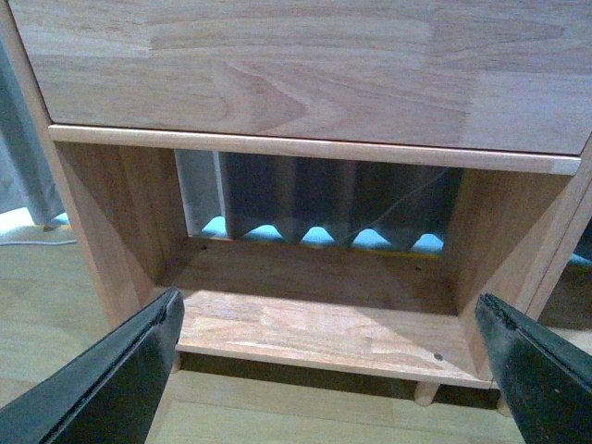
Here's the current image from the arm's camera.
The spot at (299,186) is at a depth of 82 cm.
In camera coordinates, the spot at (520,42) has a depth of 31 cm.
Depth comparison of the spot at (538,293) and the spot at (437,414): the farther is the spot at (437,414).
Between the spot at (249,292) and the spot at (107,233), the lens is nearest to the spot at (107,233).
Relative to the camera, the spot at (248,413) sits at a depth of 63 cm.
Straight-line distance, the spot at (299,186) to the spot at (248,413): 46 cm.
